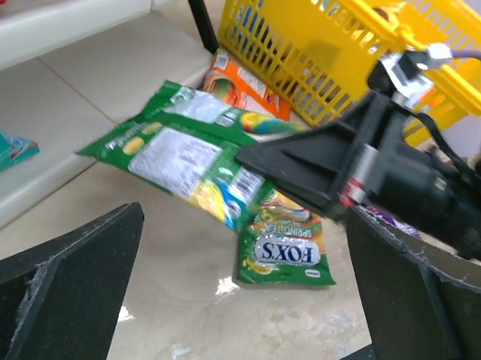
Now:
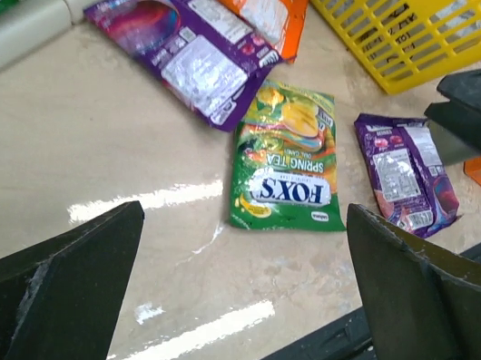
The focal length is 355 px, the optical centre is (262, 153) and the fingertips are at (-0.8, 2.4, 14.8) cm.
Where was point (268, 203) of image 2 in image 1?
[269, 263]
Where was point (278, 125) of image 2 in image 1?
[272, 202]
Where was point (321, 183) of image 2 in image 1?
[311, 246]
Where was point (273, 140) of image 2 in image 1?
[269, 213]
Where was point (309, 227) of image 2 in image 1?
[304, 282]
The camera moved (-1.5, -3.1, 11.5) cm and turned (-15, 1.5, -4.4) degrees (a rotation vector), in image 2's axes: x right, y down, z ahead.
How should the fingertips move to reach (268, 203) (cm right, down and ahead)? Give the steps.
Match in image 1: (269, 263)
Lens distortion: small
Without the rotation = (269, 263) rotated by (15, -1.5, 4.4) degrees = (255, 167)
Parallax in y = 167 - 203 = -36 px
Pixels from centre = 167 - 153 = 14 px
Depth = (focal length * move down - pixels from centre * move ahead) / parallax = (355 * (-3.1) - 14 * 11.5) / (-36) = (-1100.5 - 161) / (-36) = -1261.5 / (-36) = 35.0 cm
Right of the camera = (x - centre x) * depth / focal length = (268 - 262) * 35.0 / 355 = 0.6 cm
Down from the camera = (y - centre y) * depth / focal length = (203 - 153) * 35.0 / 355 = 4.9 cm
From the fingertips = (right, down, depth) - fingertips = (0.6, 4.9, 35.0) - (-0.8, 2.4, 14.8) = (1.4, 2.5, 20.2) cm
Would the fingertips close on that exact spot? no
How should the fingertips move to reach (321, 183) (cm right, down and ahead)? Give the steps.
Match in image 1: (311, 246)
Lens distortion: small
Without the rotation = (311, 246) rotated by (15, -1.5, 4.4) degrees = (297, 154)
Parallax in y = 154 - 183 = -29 px
Pixels from centre = 154 - 153 = 1 px
Depth = (focal length * move down - pixels from centre * move ahead) / parallax = (355 * (-3.1) - 1 * 11.5) / (-29) = (-1100.5 - 11.5) / (-29) = -1112 / (-29) = 38.3 cm
Right of the camera = (x - centre x) * depth / focal length = (321 - 262) * 38.3 / 355 = 6.4 cm
Down from the camera = (y - centre y) * depth / focal length = (183 - 153) * 38.3 / 355 = 3.2 cm
From the fingertips = (right, down, depth) - fingertips = (6.4, 3.2, 38.3) - (-0.8, 2.4, 14.8) = (7.2, 0.8, 23.5) cm
Would the fingertips close on that exact spot? no
